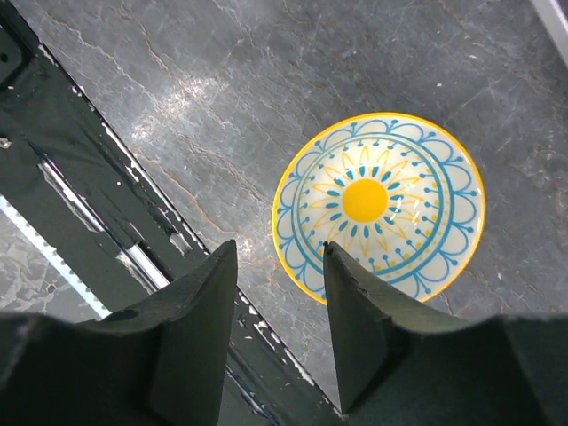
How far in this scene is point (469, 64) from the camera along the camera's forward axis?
23.6 centimetres

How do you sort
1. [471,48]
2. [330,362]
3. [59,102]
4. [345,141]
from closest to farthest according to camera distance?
[345,141] < [471,48] < [59,102] < [330,362]

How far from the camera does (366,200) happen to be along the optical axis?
0.794 feet

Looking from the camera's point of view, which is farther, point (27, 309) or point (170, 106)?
point (27, 309)

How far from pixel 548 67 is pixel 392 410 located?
0.268m

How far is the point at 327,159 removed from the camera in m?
0.223

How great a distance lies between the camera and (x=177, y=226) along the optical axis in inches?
11.38

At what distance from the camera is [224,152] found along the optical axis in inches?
10.55

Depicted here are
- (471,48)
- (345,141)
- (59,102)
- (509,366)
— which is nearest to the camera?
(509,366)

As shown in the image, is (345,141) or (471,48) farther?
(471,48)

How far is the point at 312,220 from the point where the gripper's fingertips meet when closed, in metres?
0.095

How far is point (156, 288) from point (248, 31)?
0.222 meters

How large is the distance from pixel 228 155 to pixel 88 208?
0.423 feet

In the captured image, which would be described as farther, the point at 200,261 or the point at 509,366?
the point at 200,261

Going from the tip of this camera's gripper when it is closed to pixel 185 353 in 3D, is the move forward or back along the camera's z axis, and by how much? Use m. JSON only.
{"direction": "back", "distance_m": 0.082}

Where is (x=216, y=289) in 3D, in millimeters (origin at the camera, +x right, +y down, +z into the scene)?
(-19, 21, 98)

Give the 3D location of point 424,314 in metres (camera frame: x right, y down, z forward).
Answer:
(0.030, 0.022, 0.075)

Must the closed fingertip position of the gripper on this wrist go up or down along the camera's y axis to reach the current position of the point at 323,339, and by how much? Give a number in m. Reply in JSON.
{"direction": "down", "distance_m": 0.096}

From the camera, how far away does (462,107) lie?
0.801 feet

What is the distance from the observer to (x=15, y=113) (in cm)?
26.9

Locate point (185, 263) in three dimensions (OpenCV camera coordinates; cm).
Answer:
(-8.5, 4.2, 29.9)

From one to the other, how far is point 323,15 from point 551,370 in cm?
25.2

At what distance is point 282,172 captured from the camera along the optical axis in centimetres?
26.9

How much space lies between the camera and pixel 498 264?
0.277 metres

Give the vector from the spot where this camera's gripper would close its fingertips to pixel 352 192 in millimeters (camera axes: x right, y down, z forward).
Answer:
(50, -32, 91)

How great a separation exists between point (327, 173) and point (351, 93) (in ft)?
0.210

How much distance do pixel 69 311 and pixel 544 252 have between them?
41.3 cm
